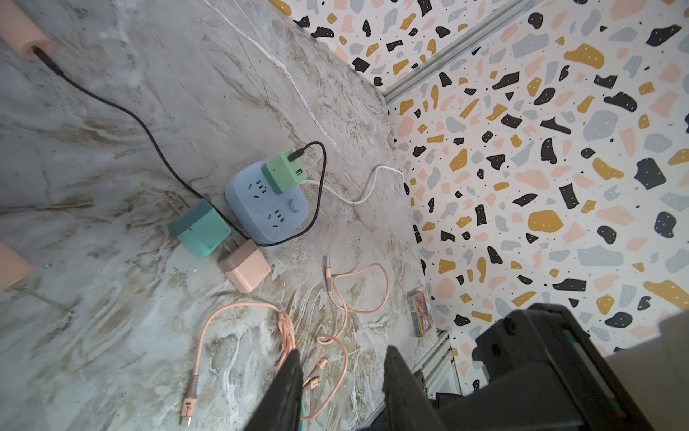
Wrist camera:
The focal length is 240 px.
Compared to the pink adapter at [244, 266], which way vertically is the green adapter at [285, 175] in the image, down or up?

up

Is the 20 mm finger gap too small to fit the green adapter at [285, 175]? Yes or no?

yes

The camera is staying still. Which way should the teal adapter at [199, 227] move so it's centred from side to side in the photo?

right

